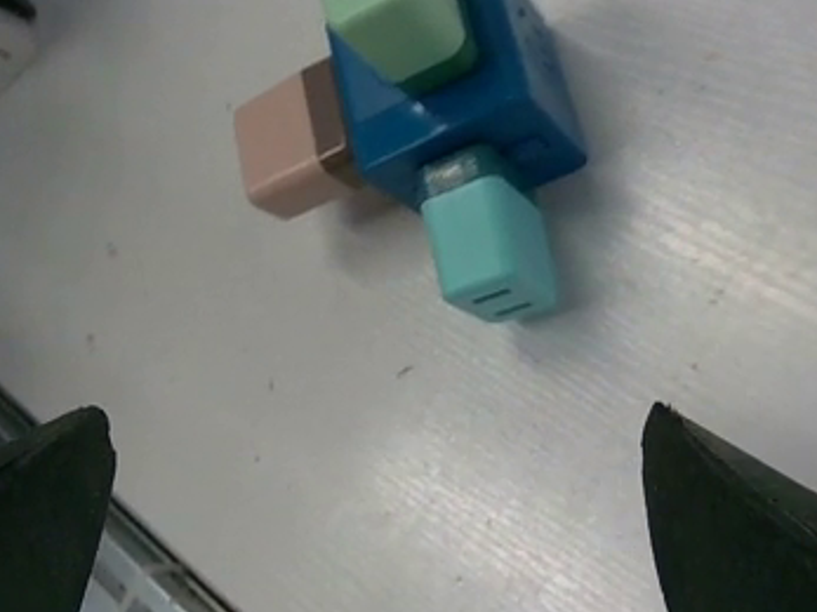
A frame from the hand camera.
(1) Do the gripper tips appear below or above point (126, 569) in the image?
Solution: above
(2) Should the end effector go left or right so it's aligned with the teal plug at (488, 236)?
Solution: right
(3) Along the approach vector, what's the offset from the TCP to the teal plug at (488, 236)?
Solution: about 10.9 cm
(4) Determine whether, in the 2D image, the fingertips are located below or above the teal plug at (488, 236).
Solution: below
